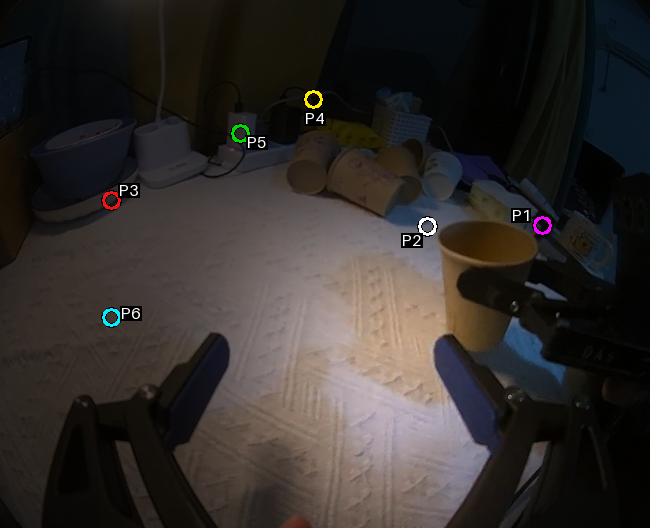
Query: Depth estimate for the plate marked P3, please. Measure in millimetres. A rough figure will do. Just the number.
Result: 240
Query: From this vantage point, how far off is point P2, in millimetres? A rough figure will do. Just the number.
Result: 340
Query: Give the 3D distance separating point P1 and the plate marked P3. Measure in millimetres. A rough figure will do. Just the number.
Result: 749
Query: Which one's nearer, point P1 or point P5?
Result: point P5
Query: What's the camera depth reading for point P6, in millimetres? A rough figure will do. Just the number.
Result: 150
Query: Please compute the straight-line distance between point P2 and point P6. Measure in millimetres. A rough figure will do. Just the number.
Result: 363
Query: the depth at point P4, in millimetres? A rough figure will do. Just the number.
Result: 470
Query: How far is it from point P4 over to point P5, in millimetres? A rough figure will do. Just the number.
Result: 203
